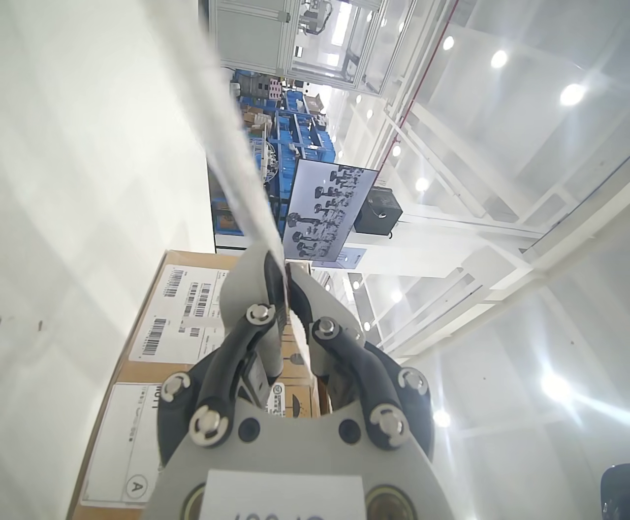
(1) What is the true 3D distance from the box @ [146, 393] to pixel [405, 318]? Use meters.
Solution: Straight-line distance, the box @ [146, 393] to pixel [405, 318]: 5.41 meters.
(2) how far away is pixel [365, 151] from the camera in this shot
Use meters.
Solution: The distance between the lens and pixel [365, 151] is 5.27 meters.
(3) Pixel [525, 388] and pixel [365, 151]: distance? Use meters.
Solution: Pixel [525, 388] and pixel [365, 151] sit about 5.19 meters from each other.
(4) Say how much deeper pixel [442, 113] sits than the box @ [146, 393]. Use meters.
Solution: Along the depth axis, pixel [442, 113] lies beyond the box @ [146, 393] by 3.74 meters.
